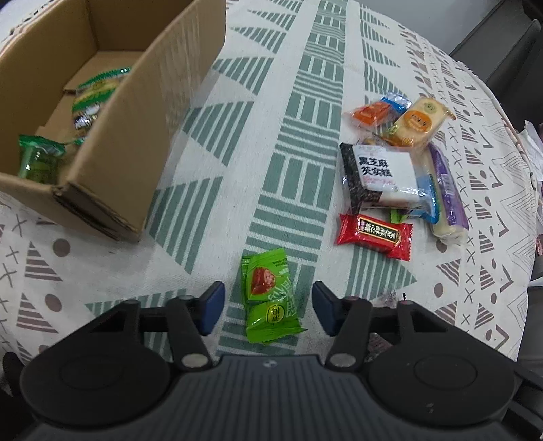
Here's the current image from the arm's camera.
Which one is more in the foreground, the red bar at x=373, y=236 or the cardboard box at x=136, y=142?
The closer one is the cardboard box.
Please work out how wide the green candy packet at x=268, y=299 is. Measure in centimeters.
Somewhere near 2.8 cm.
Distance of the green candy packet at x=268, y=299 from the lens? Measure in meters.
Its depth is about 0.137 m.
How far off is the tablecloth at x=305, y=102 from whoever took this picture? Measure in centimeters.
21.8 cm or so.
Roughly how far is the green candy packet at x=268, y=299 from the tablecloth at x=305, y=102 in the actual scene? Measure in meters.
My estimate is 0.181 m.
